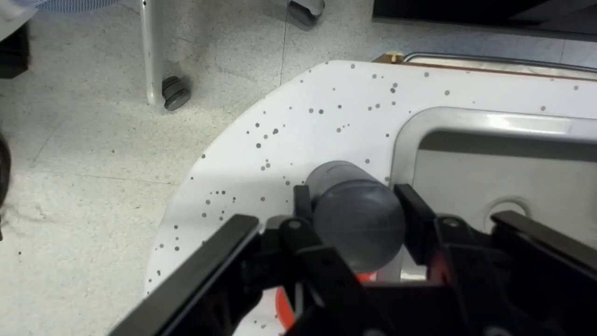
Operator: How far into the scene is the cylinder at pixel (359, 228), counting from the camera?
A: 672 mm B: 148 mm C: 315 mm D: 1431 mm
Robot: B
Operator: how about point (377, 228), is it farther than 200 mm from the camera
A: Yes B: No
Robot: B
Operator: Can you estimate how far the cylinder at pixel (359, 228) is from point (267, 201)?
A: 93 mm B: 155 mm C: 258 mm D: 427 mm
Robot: A
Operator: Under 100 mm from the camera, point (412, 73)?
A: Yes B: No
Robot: B
